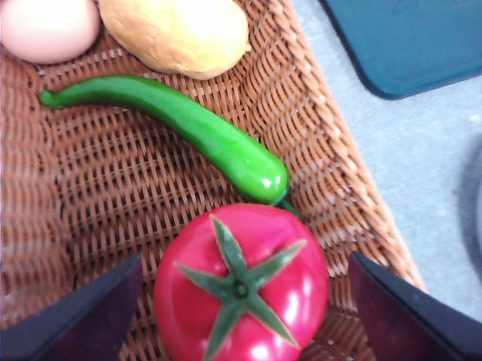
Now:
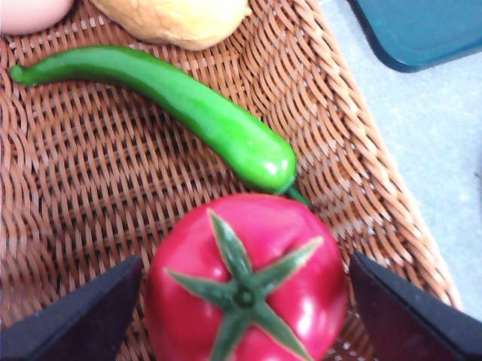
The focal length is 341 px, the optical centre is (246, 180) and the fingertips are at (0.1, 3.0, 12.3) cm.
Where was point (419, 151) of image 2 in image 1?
[401, 170]
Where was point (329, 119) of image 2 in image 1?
[316, 141]
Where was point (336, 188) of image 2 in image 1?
[323, 201]
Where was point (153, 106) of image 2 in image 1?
[163, 127]
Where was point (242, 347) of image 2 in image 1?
[237, 331]
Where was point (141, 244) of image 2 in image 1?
[149, 248]
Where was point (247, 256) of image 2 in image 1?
[243, 255]
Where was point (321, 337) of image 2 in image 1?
[305, 325]
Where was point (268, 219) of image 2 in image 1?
[261, 224]
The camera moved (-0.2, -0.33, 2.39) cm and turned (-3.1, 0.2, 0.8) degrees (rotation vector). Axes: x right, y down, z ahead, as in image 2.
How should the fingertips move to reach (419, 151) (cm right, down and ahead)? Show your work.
In image 1: (401, 170)
Lens distortion: small
Corrected for the turn = (401, 170) rotated by (3.1, -0.2, -0.8) degrees = (400, 149)
Disparity in x = 400 - 419 = -19 px
Pixels from centre = 400 - 246 = 154 px
Depth = (focal length * move right - pixels from centre * move ahead) / disparity = (341 * (-0.2) - 154 * 2.39) / (-19) = (-68.2 - 368.06) / (-19) = -436.26 / (-19) = 23.0 cm
Right of the camera = (x - centre x) * depth / focal length = (419 - 246) * 23.0 / 341 = 11.7 cm
Down from the camera = (y - centre y) * depth / focal length = (151 - 180) * 23.0 / 341 = -2.0 cm
From the fingertips = (right, down, depth) - fingertips = (11.7, -2.0, 23.0) - (0.1, 3.0, 12.3) = (11.6, -5.0, 10.7) cm
Would the fingertips close on that exact spot? no
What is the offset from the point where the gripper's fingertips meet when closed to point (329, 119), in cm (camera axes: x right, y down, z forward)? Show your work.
In image 1: (316, 141)
Lens distortion: small, but the point shifts too little to triangulate reliably
Depth by eye ~ 16.7 cm
Right of the camera = (x - centre x) * depth / focal length = (329 - 246) * 16.7 / 341 = 4.1 cm
Down from the camera = (y - centre y) * depth / focal length = (119 - 180) * 16.7 / 341 = -3.0 cm
From the fingertips = (right, down, depth) - fingertips = (4.1, -3.0, 16.7) - (0.1, 3.0, 12.3) = (4.0, -6.0, 4.4) cm
Would the fingertips close on that exact spot? no
